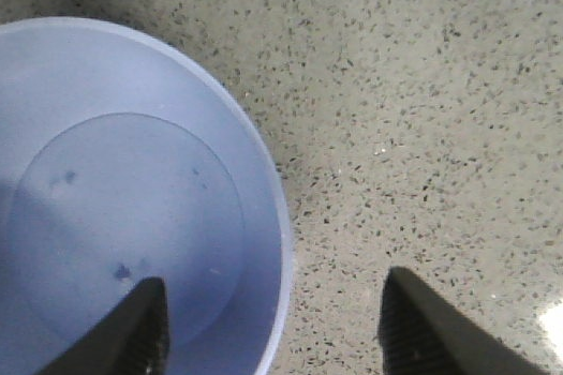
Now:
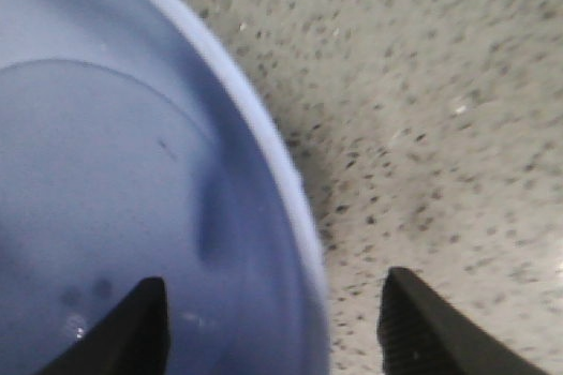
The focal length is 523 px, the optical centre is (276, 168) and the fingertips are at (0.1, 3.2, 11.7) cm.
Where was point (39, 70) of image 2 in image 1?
[113, 119]
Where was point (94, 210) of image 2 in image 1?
[145, 211]
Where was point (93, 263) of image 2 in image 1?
[140, 244]
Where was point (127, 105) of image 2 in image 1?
[170, 143]
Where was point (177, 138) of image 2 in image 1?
[202, 165]
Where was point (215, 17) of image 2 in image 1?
[229, 88]
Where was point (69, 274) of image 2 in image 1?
[123, 254]
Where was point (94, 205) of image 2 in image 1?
[145, 208]
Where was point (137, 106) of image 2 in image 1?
[177, 144]
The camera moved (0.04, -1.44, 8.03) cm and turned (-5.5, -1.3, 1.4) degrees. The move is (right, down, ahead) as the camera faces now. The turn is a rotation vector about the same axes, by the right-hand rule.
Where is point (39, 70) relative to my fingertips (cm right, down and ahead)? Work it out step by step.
Match in image 1: (113, 119)
Lens distortion: small
Corrected for the turn = (113, 119) rotated by (5.5, 1.3, -1.4) degrees = (122, 72)
Parallax in x = 122 - 39 = 83 px
Pixels from centre = 122 - 276 = -154 px
Depth = (focal length * move right - pixels from centre * move ahead) / parallax = (523 * 0.04 - (-154) * 8.03) / 83 = (20.92 - (-1236.62)) / 83 = 1257.54 / 83 = 15.2 cm
Right of the camera = (x - centre x) * depth / focal length = (39 - 276) * 15.2 / 523 = -6.9 cm
Down from the camera = (y - centre y) * depth / focal length = (70 - 168) * 15.2 / 523 = -2.8 cm
From the fingertips = (right, down, depth) - fingertips = (-6.9, -2.8, 15.2) - (0.1, 3.2, 11.7) = (-7.0, -6.0, 3.5) cm
Would the fingertips close on that exact spot? no
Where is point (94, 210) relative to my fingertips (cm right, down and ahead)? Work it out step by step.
Match in image 1: (145, 211)
Lens distortion: small
Corrected for the turn = (145, 211) rotated by (5.5, 1.3, -1.4) degrees = (158, 164)
Parallax in x = 158 - 94 = 64 px
Pixels from centre = 158 - 276 = -118 px
Depth = (focal length * move right - pixels from centre * move ahead) / parallax = (523 * 0.04 - (-118) * 8.03) / 64 = (20.92 - (-947.54)) / 64 = 968.46 / 64 = 15.1 cm
Right of the camera = (x - centre x) * depth / focal length = (94 - 276) * 15.1 / 523 = -5.3 cm
Down from the camera = (y - centre y) * depth / focal length = (210 - 168) * 15.1 / 523 = 1.2 cm
From the fingertips = (right, down, depth) - fingertips = (-5.3, 1.2, 15.1) - (0.1, 3.2, 11.7) = (-5.4, -2.0, 3.4) cm
Would the fingertips close on that exact spot? no
